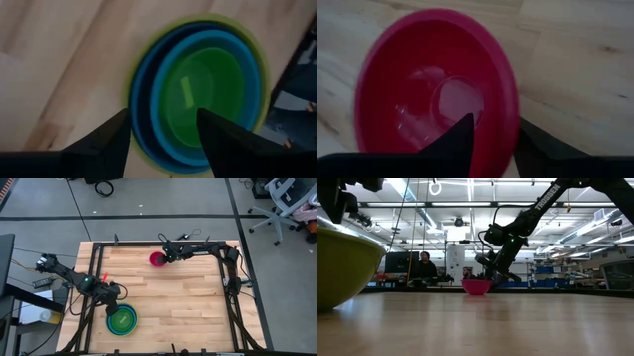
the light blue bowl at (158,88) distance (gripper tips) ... 0.06 metres.
